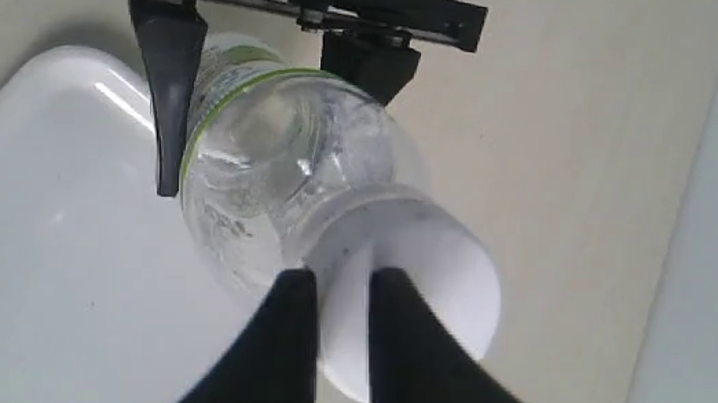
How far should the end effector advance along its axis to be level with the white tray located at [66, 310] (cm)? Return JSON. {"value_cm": 16.3}
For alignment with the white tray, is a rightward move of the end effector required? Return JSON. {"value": false}
